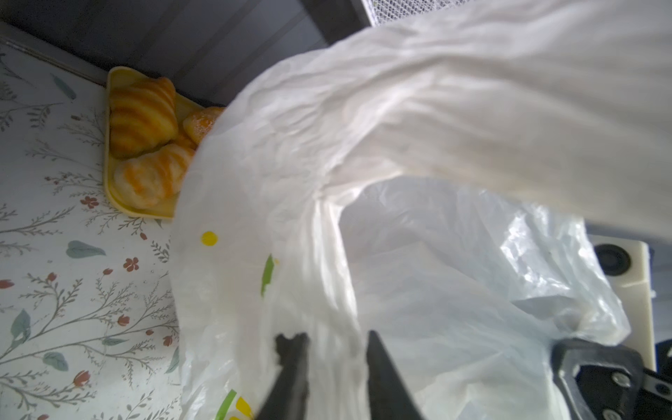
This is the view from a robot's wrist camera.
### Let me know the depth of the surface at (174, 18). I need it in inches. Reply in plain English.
The surface at (174, 18) sits 12.6 in from the camera.

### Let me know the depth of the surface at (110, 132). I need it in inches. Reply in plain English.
The surface at (110, 132) sits 11.9 in from the camera.

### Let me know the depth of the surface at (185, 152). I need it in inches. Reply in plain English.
The surface at (185, 152) sits 13.8 in from the camera.

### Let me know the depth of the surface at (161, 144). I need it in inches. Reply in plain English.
The surface at (161, 144) sits 13.3 in from the camera.

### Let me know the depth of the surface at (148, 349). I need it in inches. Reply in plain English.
The surface at (148, 349) sits 11.0 in from the camera.

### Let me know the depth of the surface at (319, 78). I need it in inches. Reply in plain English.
The surface at (319, 78) sits 2.8 in from the camera.

